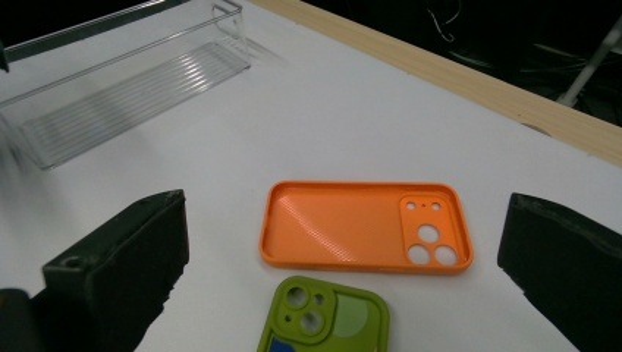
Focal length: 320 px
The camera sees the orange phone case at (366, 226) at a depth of 0.249m.
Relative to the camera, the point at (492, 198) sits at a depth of 0.262m.
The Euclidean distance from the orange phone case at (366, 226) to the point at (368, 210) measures 0.015m.
